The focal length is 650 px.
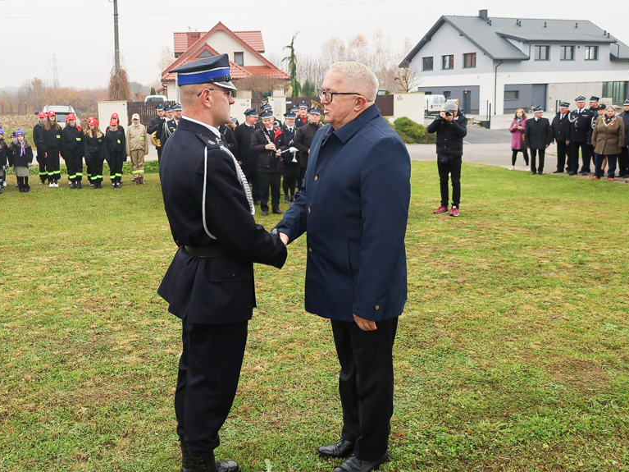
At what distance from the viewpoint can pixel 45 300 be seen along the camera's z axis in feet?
21.0

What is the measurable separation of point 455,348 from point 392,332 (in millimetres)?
1856

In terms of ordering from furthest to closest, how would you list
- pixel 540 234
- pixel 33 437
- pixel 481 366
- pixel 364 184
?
pixel 540 234 → pixel 481 366 → pixel 33 437 → pixel 364 184

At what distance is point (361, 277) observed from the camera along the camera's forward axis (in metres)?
3.08

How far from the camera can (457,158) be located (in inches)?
427

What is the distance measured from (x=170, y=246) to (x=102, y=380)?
4547 mm

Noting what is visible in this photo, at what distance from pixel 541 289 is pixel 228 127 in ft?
27.7

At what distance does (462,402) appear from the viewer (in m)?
4.07

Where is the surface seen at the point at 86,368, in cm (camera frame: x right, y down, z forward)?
(-166, 96, 471)

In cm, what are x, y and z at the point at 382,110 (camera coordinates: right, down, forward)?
(405, -747, 3865)

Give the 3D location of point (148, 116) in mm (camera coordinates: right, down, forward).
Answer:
(-8059, -5796, 31275)

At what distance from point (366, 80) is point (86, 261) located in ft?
19.5

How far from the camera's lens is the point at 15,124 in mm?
35637

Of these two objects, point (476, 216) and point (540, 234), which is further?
point (476, 216)

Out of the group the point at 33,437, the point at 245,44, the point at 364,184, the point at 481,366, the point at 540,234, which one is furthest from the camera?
the point at 245,44

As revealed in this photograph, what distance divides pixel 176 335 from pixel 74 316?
3.91 feet

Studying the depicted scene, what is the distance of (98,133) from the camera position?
16.8 meters

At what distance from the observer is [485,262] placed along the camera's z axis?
7.74m

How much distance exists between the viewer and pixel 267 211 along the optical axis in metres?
12.3

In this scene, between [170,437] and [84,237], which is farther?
[84,237]

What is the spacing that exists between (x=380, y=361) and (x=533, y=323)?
2.75 metres

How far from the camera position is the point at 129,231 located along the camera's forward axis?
10276 millimetres

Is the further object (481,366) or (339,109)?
(481,366)
